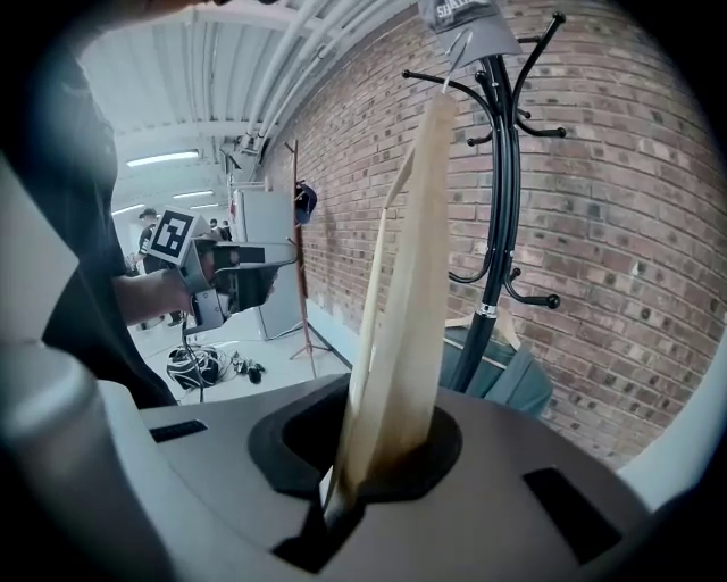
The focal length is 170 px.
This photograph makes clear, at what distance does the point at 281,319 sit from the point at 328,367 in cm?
76.2

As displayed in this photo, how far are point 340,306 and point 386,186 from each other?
95.1 cm

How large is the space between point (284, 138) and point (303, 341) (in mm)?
2483

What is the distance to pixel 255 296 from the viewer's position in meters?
0.223

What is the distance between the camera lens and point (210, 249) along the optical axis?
16.2cm

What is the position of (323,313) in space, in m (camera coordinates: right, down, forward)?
(-0.401, 0.249, 1.668)

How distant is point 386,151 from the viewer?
2.362 ft

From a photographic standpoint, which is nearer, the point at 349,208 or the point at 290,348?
the point at 349,208

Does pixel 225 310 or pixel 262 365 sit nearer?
pixel 225 310

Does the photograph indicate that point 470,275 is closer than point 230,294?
No

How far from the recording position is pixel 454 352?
480 millimetres

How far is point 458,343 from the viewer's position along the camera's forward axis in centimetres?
46.5

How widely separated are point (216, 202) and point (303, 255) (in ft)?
14.233

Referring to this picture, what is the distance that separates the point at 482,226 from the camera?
0.513 meters

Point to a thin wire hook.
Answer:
[456, 65]

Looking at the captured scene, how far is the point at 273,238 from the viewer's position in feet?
4.871

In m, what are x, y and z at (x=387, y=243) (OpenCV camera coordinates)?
(0.126, -0.230, 0.868)

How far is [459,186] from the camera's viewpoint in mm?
532
